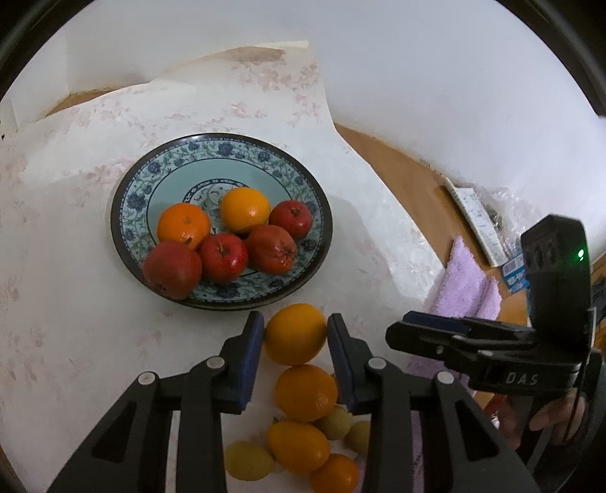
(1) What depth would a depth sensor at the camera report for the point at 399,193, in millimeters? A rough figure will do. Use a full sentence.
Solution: The point at 399,193 is at a depth of 301 millimetres.
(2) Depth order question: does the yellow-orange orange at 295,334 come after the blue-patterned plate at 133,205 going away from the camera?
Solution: No.
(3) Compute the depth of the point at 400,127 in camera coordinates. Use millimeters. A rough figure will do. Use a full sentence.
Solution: The point at 400,127 lies at roughly 348 millimetres from the camera.
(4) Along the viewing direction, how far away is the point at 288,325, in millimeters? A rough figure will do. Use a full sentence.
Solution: The distance from the camera to the point at 288,325 comes out to 110 millimetres.
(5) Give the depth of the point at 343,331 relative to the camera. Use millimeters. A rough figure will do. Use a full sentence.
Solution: Along the camera's viewing axis, the point at 343,331 is 102 millimetres out.
